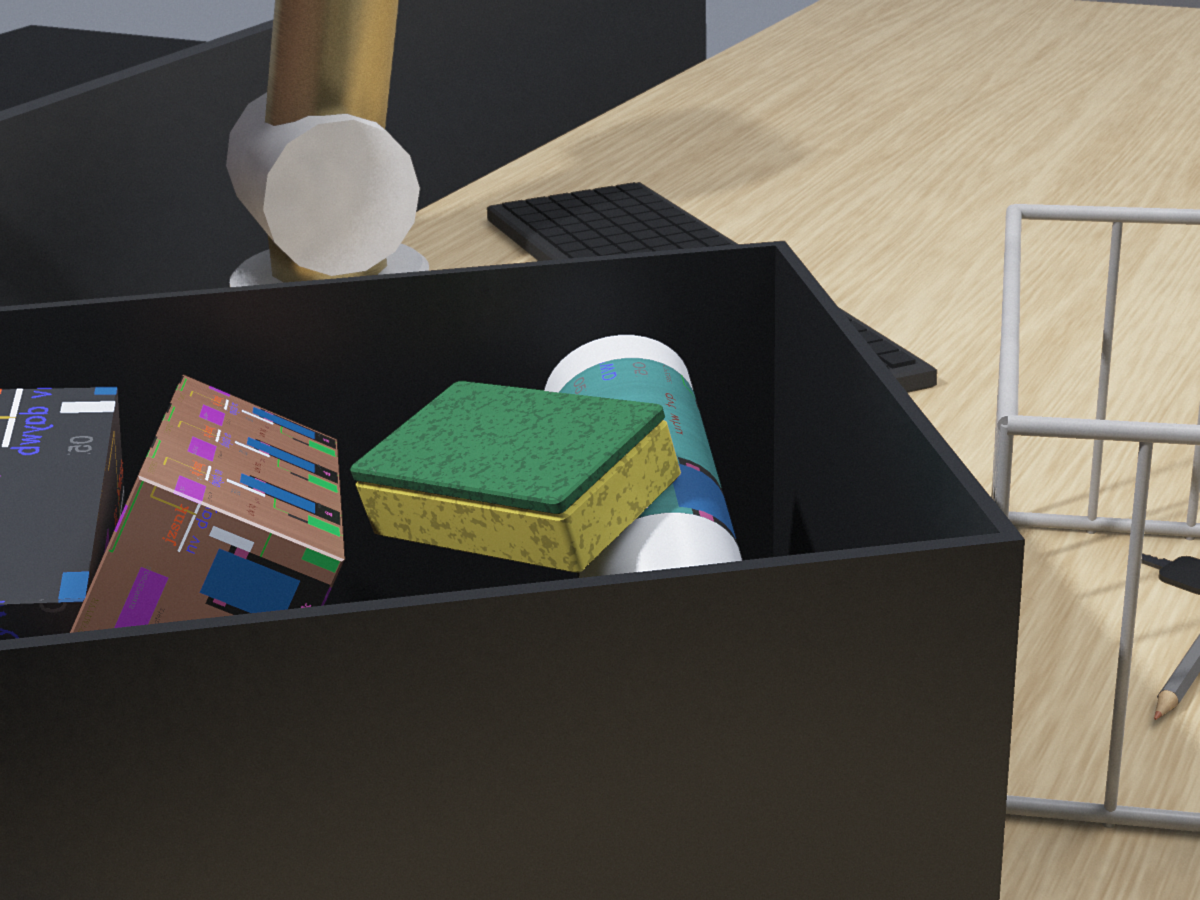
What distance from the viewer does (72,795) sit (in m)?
0.566

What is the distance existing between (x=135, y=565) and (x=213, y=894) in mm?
106

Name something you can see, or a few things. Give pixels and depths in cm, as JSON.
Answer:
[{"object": "sponge", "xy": [518, 473], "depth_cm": 68.7}]

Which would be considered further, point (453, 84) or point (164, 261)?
point (453, 84)

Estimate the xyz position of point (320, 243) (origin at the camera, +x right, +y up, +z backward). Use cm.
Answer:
(-17.7, 13.1, -118.9)

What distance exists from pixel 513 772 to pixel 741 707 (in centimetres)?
7.5

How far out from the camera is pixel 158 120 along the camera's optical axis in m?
1.475

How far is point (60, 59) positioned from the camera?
20.327ft

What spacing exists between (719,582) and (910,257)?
80.9 centimetres

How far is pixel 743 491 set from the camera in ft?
2.941

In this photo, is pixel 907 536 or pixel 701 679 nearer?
pixel 701 679

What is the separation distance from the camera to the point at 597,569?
0.701m

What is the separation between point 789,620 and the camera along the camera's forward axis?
582mm

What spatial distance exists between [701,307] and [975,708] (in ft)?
0.975

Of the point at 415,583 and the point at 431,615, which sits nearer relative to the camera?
the point at 431,615

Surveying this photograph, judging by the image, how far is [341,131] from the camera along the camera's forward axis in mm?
1167

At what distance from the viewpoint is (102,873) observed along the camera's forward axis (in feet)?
1.902

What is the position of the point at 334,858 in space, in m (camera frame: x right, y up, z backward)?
(-0.084, -0.129, -0.591)
